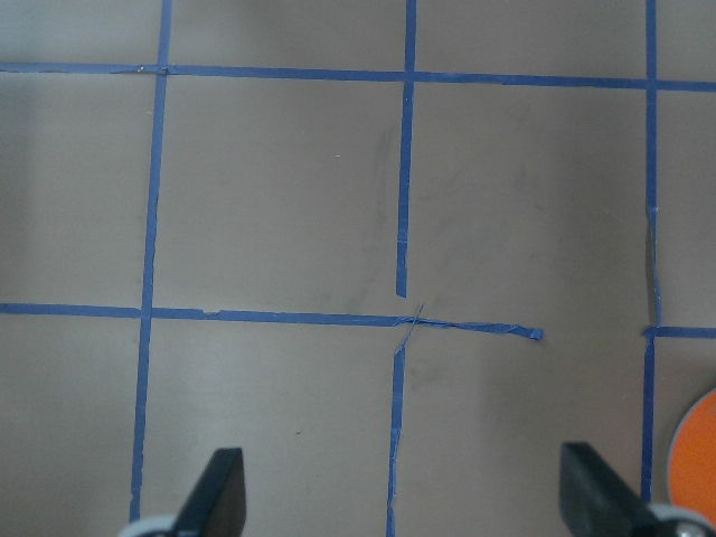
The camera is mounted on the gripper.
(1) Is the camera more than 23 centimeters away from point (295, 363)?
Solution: yes
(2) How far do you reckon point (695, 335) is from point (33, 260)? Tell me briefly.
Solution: Roughly 63.7 centimeters in a straight line.
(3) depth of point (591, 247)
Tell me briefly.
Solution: The camera is 49.4 centimeters from point (591, 247).
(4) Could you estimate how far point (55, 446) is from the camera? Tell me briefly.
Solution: About 49.1 centimeters from the camera.
